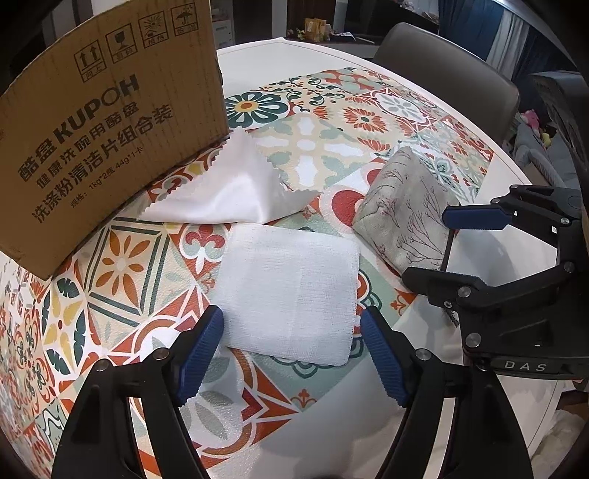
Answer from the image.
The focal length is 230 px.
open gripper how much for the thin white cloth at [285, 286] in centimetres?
8.3 centimeters
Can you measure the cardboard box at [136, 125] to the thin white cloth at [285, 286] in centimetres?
15.0 centimeters
